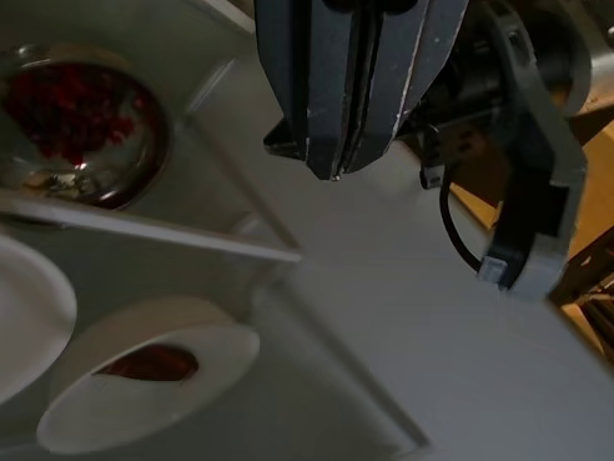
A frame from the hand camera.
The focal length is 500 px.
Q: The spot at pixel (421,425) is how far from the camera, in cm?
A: 34.9 cm
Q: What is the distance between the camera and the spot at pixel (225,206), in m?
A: 0.469 m
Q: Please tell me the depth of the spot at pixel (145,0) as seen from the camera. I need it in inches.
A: 15.7 in
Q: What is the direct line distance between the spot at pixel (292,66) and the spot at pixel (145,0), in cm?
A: 38.4 cm
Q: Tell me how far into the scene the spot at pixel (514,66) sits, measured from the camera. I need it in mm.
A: 214 mm
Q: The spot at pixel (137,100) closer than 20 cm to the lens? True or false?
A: false
